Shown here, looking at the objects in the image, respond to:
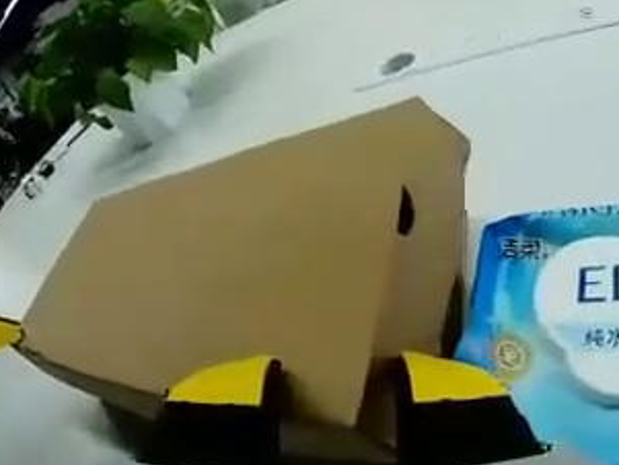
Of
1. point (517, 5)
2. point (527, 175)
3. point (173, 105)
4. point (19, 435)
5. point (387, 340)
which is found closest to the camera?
point (387, 340)

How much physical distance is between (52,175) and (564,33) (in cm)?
128.1

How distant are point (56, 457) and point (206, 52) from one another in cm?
100.7

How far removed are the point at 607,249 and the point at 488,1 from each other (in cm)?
41.5

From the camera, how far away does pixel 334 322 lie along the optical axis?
131mm

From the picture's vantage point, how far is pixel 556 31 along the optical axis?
1.053 ft

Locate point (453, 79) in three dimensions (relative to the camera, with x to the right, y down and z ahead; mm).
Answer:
(131, -137, 360)

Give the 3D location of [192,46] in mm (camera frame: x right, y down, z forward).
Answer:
(-200, -304, 658)

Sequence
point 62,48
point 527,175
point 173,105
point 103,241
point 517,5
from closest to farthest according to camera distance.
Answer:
point 527,175 → point 103,241 → point 517,5 → point 62,48 → point 173,105

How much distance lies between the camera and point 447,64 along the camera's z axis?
384 mm

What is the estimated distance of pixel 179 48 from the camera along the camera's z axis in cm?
63.3

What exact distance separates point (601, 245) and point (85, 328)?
0.256 metres

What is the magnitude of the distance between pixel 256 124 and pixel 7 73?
604.0 centimetres

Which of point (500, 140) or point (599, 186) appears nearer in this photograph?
point (599, 186)

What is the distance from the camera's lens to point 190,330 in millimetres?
165

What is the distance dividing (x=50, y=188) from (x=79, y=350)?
3.297ft

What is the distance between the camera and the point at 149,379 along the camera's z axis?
160 mm

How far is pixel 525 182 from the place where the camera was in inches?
9.58

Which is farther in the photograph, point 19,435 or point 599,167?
point 19,435

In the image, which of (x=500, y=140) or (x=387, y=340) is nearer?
(x=387, y=340)

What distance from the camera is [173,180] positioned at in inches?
10.23

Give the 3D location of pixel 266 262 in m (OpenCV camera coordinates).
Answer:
(-0.016, 0.011, 0.164)

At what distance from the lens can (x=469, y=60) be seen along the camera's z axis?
0.366 metres
